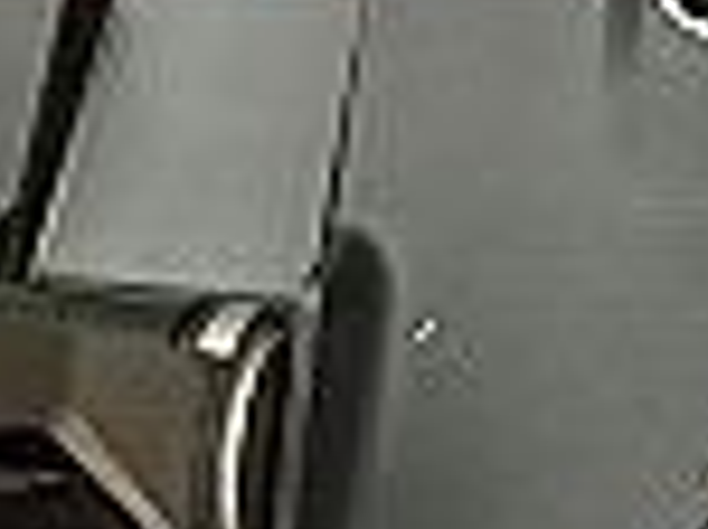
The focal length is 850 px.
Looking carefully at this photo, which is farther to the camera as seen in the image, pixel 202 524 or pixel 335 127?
pixel 335 127

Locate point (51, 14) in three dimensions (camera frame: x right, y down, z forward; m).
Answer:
(-0.187, -0.155, 0.524)

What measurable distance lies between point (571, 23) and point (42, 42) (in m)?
0.31

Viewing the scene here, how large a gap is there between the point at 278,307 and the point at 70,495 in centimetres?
14.4

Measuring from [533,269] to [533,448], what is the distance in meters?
0.09

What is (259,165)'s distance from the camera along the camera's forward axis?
0.50m

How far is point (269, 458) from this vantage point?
0.37 metres

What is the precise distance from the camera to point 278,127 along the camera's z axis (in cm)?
50.2

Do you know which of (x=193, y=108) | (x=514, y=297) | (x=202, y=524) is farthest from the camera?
(x=193, y=108)

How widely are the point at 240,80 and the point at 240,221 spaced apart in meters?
0.09

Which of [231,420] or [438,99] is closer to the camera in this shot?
[231,420]

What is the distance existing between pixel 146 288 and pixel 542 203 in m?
0.22

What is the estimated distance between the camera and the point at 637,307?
0.41m

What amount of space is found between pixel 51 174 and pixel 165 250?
0.09 meters

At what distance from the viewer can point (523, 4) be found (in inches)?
18.05

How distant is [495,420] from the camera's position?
0.40 m

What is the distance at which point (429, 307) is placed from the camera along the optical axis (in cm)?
42.1

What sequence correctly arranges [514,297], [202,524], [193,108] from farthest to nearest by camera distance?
1. [193,108]
2. [514,297]
3. [202,524]

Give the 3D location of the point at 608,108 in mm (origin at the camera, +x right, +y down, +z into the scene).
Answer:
(124, -76, 434)

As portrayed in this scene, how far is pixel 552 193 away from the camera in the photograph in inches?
16.85

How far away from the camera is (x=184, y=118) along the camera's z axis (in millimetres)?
519

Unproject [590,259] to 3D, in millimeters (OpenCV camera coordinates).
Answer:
(111, -2, 416)

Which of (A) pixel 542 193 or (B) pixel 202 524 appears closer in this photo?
(B) pixel 202 524
